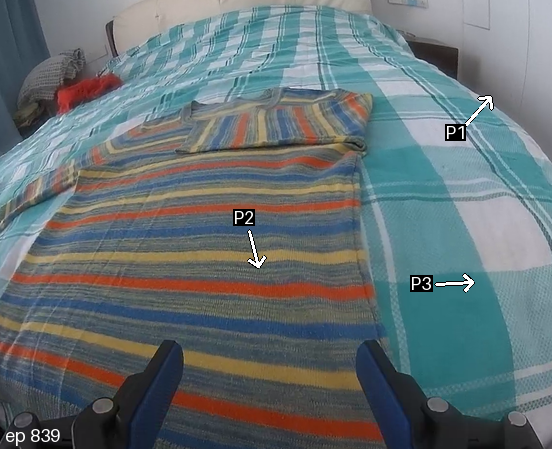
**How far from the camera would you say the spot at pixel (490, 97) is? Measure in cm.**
122.8 centimetres

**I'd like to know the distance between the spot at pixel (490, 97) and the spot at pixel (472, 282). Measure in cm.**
168.5 centimetres

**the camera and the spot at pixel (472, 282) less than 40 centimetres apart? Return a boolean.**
True

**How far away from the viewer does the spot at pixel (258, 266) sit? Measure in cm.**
20.0 centimetres

